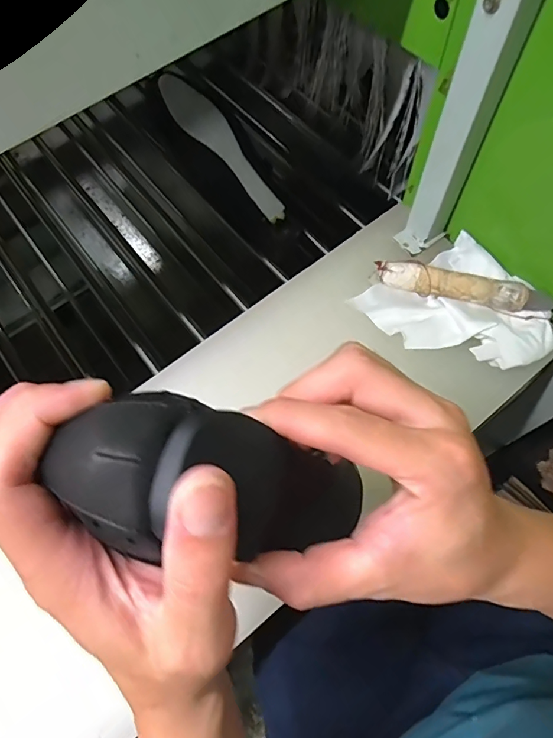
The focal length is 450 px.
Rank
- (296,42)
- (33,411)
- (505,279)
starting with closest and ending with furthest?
(33,411) < (505,279) < (296,42)

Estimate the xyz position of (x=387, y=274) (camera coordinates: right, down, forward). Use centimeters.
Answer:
(11.6, -9.9, 47.3)

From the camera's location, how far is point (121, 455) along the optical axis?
14.7cm

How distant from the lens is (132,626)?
6.64 inches

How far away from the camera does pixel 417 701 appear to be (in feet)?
1.30

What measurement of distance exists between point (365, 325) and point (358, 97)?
261 mm

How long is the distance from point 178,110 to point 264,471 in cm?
51.7

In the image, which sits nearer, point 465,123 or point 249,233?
point 465,123

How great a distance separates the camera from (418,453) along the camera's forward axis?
187 millimetres

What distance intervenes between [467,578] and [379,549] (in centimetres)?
4.4

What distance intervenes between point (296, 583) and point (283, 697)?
339 millimetres

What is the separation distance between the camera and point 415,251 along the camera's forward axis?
1.622ft

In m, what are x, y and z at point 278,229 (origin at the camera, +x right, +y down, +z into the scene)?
(0.003, -0.173, 0.559)

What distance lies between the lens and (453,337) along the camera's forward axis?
44.4cm

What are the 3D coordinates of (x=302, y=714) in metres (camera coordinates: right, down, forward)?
(0.024, 0.323, 0.424)

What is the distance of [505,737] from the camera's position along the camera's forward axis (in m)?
0.29

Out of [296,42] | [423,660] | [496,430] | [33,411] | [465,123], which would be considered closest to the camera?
[33,411]

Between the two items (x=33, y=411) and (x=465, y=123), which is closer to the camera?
(x=33, y=411)

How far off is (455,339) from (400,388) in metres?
0.27

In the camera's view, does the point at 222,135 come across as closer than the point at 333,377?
No

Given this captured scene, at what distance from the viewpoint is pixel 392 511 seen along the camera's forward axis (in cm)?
20.1

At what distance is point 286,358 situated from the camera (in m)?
0.47

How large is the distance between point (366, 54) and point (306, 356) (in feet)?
1.03
